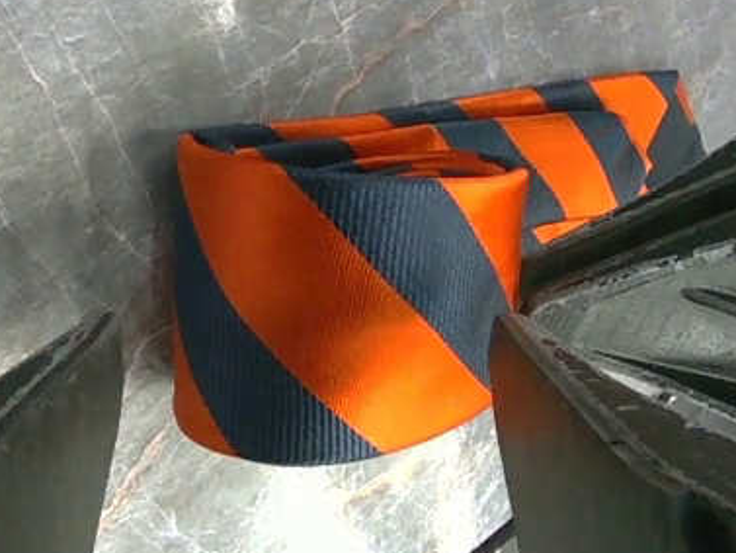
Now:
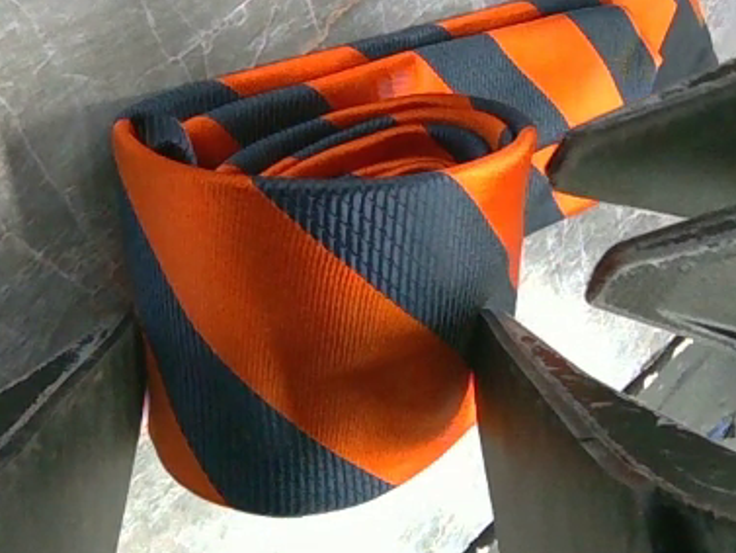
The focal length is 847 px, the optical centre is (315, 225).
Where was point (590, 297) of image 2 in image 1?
moved
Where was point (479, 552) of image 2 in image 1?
out of view
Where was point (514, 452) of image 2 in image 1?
on the gripper
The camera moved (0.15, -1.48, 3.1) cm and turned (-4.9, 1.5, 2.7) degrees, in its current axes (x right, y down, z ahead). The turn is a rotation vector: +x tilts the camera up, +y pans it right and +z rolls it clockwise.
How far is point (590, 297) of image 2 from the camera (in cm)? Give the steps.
Match in image 1: it moved, so can't triangulate
Depth by eye ~ 14.8 cm
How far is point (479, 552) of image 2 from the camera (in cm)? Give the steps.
Match in image 1: out of view, so can't triangulate
Depth by eye ~ 25.3 cm
